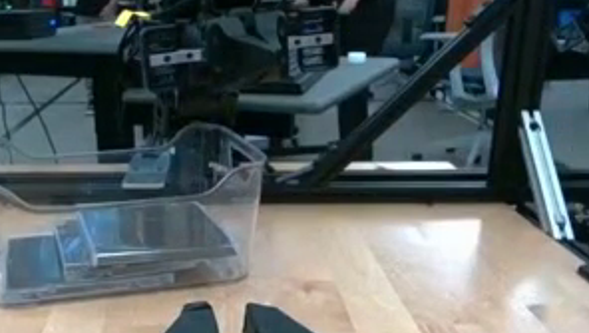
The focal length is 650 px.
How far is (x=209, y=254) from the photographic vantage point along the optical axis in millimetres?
535

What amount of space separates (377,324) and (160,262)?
7.02 inches

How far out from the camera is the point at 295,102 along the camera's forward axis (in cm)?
101.0

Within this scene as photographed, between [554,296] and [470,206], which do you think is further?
[470,206]

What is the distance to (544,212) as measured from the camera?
0.714 metres

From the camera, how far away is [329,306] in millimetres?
526

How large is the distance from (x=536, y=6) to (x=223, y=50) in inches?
14.89

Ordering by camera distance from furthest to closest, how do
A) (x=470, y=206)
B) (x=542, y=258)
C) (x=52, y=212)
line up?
(x=470, y=206) → (x=542, y=258) → (x=52, y=212)

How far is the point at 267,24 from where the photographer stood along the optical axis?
23.14 inches

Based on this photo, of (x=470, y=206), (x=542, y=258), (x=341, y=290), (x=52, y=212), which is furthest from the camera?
(x=470, y=206)

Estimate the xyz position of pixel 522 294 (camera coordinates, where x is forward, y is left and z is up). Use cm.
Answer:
(56.6, -18.2, -10.5)

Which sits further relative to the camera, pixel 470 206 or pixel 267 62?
pixel 470 206

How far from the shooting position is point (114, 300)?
0.514m

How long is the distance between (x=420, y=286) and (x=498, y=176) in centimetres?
26.5

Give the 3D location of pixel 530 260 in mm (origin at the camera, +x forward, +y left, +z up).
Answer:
(636, -210, -87)

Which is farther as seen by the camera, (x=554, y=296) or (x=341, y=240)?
(x=341, y=240)

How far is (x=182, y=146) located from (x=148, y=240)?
4.11 inches

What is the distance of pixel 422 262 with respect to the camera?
619 mm

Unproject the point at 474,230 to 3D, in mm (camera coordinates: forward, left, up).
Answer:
(705, -179, -67)

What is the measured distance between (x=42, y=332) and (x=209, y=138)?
0.224 m

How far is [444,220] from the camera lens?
729 mm

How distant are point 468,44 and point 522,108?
9.3 centimetres

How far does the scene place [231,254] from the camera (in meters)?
0.543
